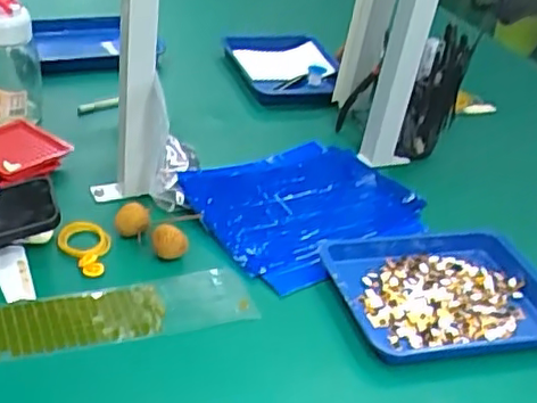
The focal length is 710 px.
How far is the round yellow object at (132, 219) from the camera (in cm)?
75.2
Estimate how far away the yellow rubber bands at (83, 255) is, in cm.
73.6
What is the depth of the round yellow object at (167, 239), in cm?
73.2
